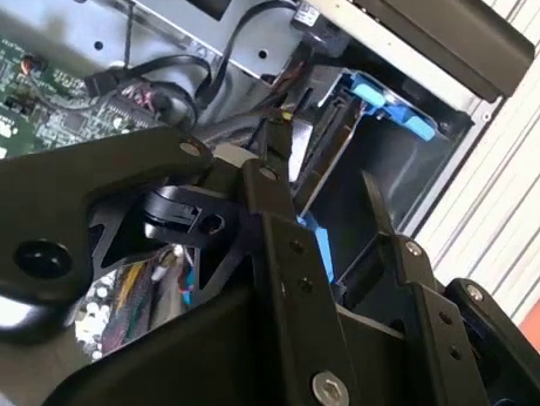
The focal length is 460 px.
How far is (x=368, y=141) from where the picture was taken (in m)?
0.314

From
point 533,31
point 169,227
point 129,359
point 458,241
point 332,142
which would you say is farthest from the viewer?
point 458,241

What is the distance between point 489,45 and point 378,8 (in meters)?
0.056

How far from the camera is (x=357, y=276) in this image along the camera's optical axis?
0.124 meters

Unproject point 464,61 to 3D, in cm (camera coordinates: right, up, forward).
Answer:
(8.8, 6.4, 20.3)

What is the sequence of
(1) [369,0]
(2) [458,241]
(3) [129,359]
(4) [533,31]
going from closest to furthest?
(3) [129,359]
(1) [369,0]
(4) [533,31]
(2) [458,241]

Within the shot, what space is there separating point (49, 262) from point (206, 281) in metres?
0.041

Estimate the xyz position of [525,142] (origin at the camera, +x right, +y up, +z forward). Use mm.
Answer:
(236, 56, 411)

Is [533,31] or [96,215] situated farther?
[533,31]

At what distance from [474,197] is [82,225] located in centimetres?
41.2

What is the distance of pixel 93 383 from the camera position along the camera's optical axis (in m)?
0.060

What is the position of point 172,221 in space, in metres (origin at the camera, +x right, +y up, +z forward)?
(-0.022, -0.004, 0.106)

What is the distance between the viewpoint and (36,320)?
63 mm

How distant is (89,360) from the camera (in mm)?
69

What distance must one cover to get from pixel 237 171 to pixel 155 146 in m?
0.022

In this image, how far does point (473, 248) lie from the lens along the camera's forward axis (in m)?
0.440

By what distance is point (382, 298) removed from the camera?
0.365 feet

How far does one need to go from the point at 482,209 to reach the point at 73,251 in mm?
425

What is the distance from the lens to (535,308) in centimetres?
56.6

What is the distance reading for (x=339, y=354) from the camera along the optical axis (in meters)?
0.071

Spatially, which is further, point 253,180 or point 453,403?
point 253,180

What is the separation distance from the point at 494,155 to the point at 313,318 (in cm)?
39.5

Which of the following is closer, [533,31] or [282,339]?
[282,339]
